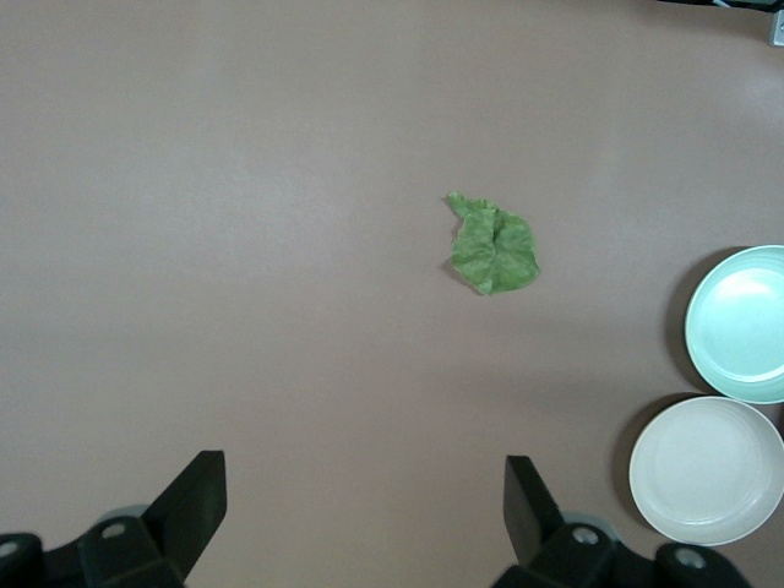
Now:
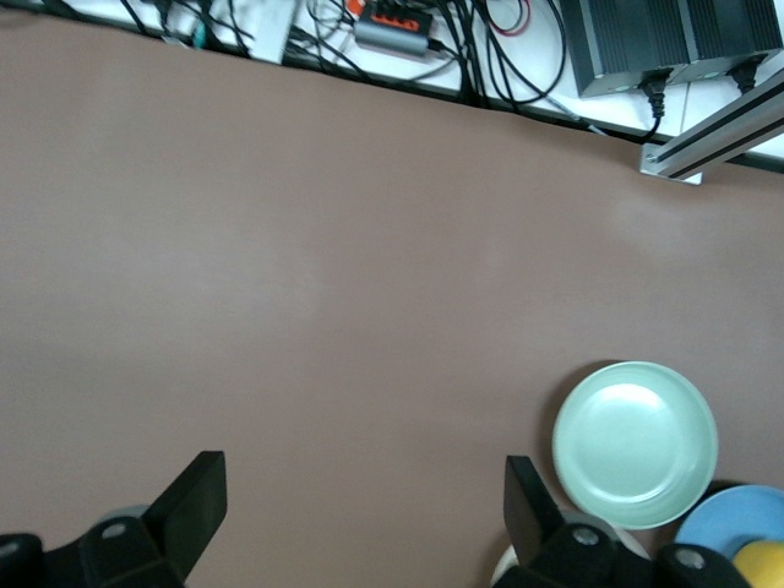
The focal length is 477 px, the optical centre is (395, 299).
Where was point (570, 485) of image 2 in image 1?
[701, 368]
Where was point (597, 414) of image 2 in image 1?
[725, 302]
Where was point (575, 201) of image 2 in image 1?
[699, 86]
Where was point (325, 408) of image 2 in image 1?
[461, 315]
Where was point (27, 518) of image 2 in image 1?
[208, 430]
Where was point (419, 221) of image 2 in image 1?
[539, 123]
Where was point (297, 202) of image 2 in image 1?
[415, 116]
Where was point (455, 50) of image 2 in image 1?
out of view
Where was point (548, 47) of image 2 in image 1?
out of view
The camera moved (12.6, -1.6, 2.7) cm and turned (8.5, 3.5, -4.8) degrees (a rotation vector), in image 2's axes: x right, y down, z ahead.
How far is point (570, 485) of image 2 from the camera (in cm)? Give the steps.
Same point in image 1: (701, 368)
Lens distortion: small
Without the rotation = (701, 368) rotated by (-8.5, -3.5, 4.8) degrees = (662, 463)
Parallax in x = 662 − 570 = 92 px
Pixels from centre = 662 − 395 = 267 px
Depth = (focal length × move right − pixels from centre × move ahead) ÷ parallax = (477 × 12.6 − 267 × 2.7) ÷ 92 = (6010.2 − 720.9) ÷ 92 = 5289.3 ÷ 92 = 57.5 cm
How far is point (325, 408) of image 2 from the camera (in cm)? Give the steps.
Same point in image 1: (461, 315)
Lens distortion: small
Without the rotation = (461, 315) rotated by (-8.5, -3.5, 4.8) degrees = (428, 391)
Parallax in x = 428 − 325 = 103 px
Pixels from centre = 428 − 395 = 33 px
Depth = (focal length × move right − pixels from centre × move ahead) ÷ parallax = (477 × 12.6 − 33 × 2.7) ÷ 103 = (6010.2 − 89.1) ÷ 103 = 5921.1 ÷ 103 = 57.5 cm
